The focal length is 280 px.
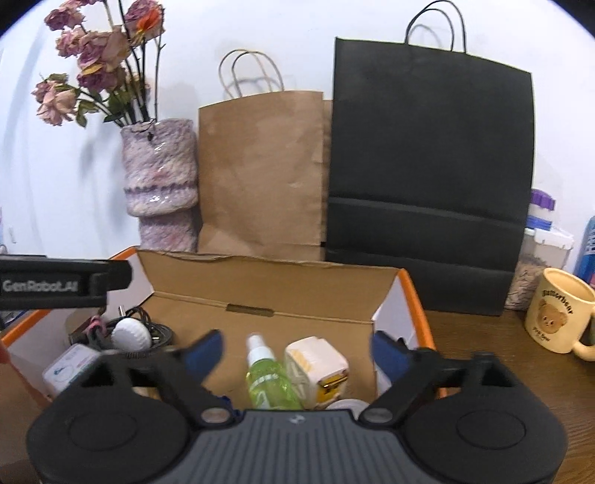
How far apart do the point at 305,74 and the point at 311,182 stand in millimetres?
183

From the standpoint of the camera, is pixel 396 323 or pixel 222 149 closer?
pixel 396 323

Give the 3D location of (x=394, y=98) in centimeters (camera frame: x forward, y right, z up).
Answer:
(24.7, 10.5, 18.6)

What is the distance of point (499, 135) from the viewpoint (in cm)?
22.2

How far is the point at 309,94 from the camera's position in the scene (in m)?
0.32

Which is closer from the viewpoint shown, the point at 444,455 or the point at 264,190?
the point at 444,455

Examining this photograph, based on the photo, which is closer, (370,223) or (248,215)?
(370,223)

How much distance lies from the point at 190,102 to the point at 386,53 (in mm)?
344

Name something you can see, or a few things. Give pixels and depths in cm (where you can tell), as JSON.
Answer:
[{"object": "cream block-shaped adapter", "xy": [318, 367], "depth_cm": 18.5}, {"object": "bear mug", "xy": [559, 310]}, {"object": "worktop", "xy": [483, 334], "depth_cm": 26.9}, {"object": "green spray bottle", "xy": [268, 379], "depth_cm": 18.5}, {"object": "open cardboard box", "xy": [268, 283], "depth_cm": 30.0}]

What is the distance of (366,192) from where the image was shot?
0.30m

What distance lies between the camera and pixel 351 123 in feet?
0.89

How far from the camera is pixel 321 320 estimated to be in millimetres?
302

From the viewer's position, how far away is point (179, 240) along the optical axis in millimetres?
421

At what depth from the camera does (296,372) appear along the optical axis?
0.631 ft

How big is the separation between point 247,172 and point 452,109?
279 millimetres

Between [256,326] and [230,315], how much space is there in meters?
0.04

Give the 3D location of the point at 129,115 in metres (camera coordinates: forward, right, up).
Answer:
(0.325, -0.265, 0.241)

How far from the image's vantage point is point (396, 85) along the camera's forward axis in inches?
9.46
